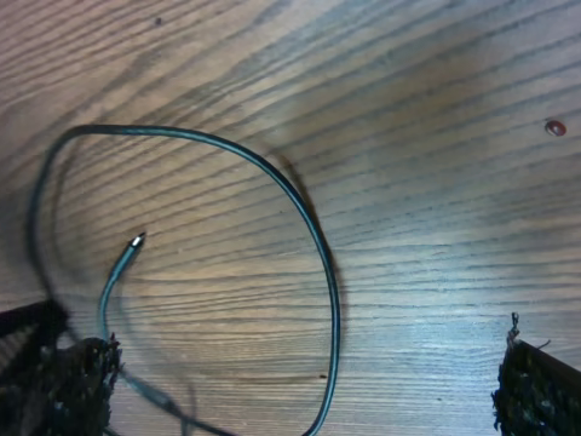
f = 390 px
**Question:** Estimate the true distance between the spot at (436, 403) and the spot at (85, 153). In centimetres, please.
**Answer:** approximately 25.3 cm

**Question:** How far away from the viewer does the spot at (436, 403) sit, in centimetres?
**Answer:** approximately 23.0 cm

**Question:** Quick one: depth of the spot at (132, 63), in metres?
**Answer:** approximately 0.198 m

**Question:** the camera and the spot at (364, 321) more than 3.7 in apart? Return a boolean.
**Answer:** true

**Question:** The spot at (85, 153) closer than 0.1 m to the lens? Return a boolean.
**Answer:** false

